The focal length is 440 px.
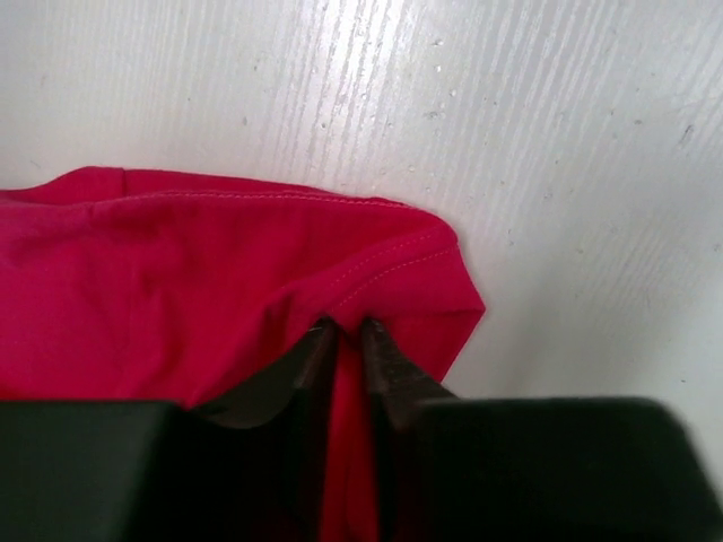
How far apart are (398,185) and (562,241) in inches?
2.25

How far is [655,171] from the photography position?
134 millimetres

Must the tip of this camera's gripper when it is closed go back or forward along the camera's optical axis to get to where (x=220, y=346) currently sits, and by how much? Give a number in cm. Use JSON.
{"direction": "forward", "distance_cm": 2.3}

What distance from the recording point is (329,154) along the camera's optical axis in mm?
153

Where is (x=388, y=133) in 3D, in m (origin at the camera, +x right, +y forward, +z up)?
(0.008, 0.147, 0.048)

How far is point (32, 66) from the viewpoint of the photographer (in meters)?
0.166

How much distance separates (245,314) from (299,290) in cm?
2.5

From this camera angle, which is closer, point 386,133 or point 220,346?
point 386,133

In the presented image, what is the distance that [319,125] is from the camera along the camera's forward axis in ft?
0.495

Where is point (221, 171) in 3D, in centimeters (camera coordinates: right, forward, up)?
(-5.2, 16.2, 3.9)

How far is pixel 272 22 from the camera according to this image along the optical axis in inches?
5.70

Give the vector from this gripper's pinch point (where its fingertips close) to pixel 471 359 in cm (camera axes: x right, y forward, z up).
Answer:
(4.5, 1.3, -1.4)

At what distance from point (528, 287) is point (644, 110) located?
0.063 metres

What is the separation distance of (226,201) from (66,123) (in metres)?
0.077

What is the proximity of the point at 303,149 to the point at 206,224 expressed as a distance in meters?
0.044

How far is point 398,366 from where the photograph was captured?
9.9 centimetres

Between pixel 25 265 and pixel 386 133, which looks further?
pixel 25 265

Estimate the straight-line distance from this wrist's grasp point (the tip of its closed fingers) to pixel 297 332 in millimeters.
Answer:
23

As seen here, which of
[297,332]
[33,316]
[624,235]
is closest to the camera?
[624,235]

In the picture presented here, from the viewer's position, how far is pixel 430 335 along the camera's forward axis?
0.508 feet

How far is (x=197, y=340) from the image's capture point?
0.573 ft

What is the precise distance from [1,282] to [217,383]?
102mm

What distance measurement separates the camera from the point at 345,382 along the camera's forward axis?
0.513 ft

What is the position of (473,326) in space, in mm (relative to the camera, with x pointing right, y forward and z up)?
(38, 154, -17)

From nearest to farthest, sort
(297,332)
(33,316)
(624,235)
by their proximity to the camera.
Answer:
1. (624,235)
2. (297,332)
3. (33,316)

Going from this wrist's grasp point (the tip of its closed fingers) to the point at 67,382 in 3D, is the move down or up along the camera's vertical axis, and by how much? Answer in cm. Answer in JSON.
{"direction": "down", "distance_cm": 3.0}

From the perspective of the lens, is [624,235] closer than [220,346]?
Yes
